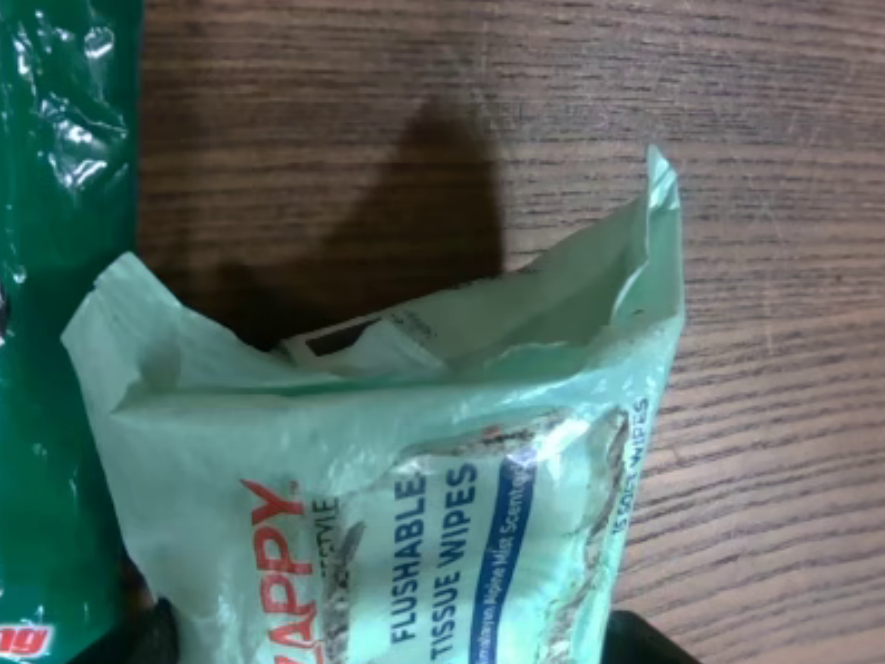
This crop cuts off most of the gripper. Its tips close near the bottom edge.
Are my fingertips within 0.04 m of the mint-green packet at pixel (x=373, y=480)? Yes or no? Yes.
